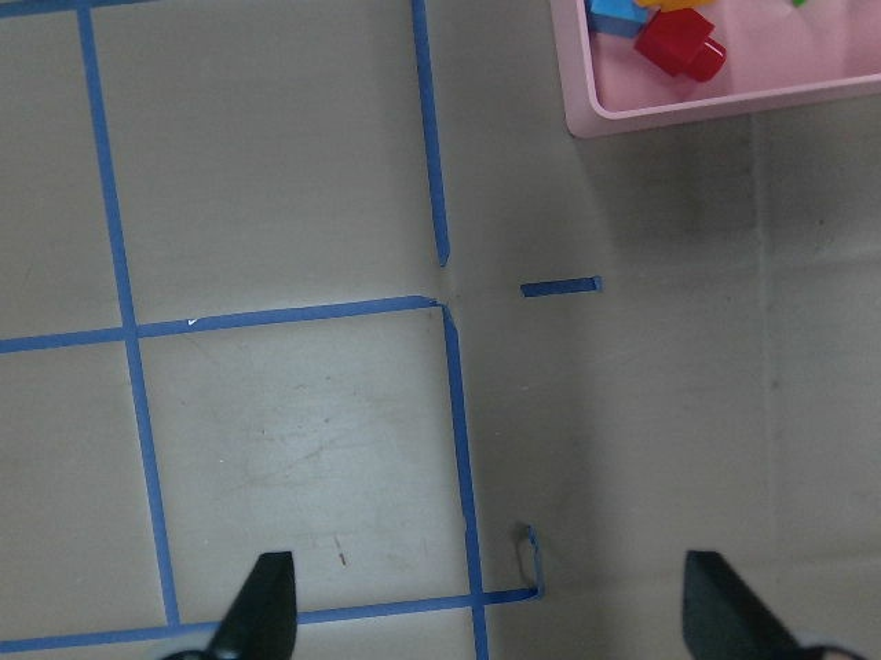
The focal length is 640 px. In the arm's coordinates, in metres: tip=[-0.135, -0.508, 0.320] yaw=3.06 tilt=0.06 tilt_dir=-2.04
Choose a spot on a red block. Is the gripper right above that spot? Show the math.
Red block: at (679, 46)
Where the gripper would land: (453, 384)
Error right in the image: about 0.159 m
Error up in the image: about 0.237 m
Image right, in the arm's axes = (cos(yaw), sin(yaw)) = (cos(3.06), sin(3.06)) = (-0.997, 0.082)
Image up, in the arm's axes = (-sin(yaw), cos(yaw)) = (-0.082, -0.997)
Move = error right * image right + error up * image up = 0.159 * (-0.997, 0.082) + 0.237 * (-0.082, -0.997) = (-0.178, -0.223) m
Goal = tip + move = (-0.135, -0.508) + (-0.178, -0.223) = (-0.313, -0.731) m
Distance to move = sqrt((-0.178)^2 + (-0.223)^2) = 0.285 m
Lined up (within 0.02 m)? 0.285 >= 0.02, so no
